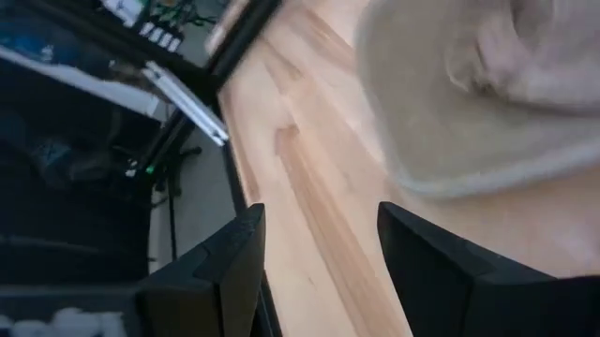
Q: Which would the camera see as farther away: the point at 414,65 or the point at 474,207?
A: The point at 414,65
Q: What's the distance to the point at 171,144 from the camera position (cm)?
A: Approx. 53.8 cm
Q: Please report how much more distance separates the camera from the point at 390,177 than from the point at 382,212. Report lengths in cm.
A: Approx. 11.5 cm
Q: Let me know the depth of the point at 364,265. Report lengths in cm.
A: Approx. 21.0 cm
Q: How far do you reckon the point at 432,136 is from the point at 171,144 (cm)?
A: Approx. 46.0 cm
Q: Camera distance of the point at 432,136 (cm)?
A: Approx. 20.4 cm
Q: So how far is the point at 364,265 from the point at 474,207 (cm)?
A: Approx. 8.0 cm
